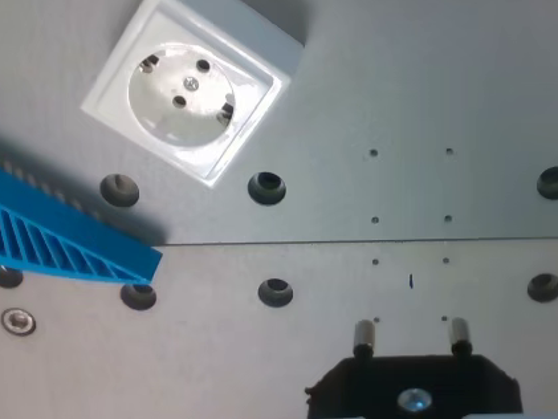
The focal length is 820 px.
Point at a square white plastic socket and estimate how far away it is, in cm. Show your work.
Location: (198, 68)
Opposite edges: (148, 149), (240, 2)
Apparent size = √((240 − 148)² + (149 − 2)²) = 173 px
Actual size ≈ 7.1 cm
Depth = focal length × actual size ÷ apparent size = 820 × 7.1 ÷ 173 = 33.7 cm
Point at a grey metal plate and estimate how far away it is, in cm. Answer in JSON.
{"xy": [528, 35], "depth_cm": 35.6}
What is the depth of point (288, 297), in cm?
41.9
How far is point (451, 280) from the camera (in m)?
0.416
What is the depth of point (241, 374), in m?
0.442
